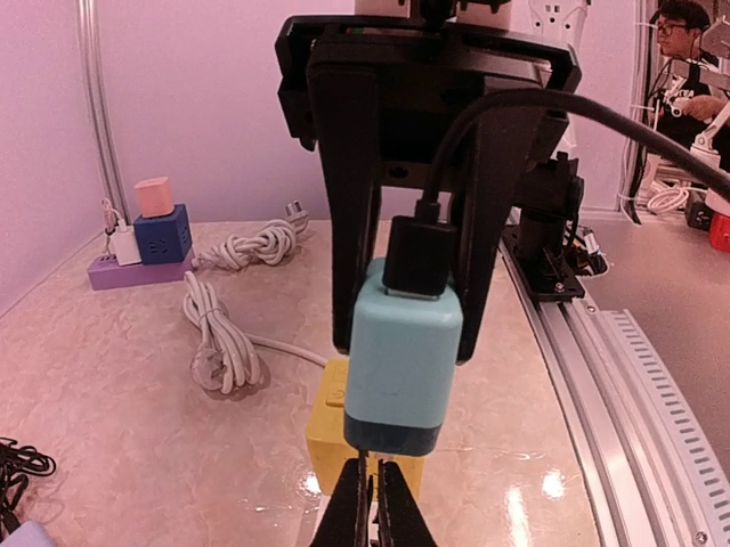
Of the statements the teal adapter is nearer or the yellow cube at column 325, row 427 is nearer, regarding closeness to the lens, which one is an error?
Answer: The yellow cube is nearer.
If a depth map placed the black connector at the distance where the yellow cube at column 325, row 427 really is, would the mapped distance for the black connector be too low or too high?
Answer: Too high.
